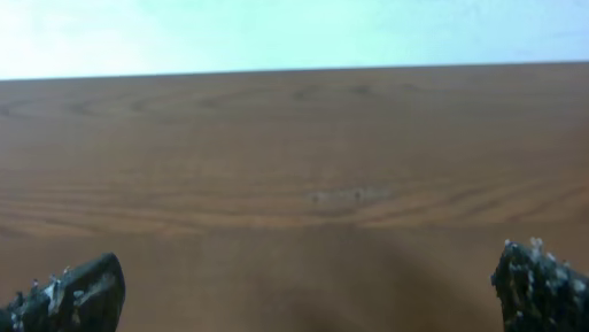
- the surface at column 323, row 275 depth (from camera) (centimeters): 31.0
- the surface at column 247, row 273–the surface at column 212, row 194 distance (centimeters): 10.8
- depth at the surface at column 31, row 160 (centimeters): 45.0
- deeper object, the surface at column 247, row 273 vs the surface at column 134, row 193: surface at column 134, row 193
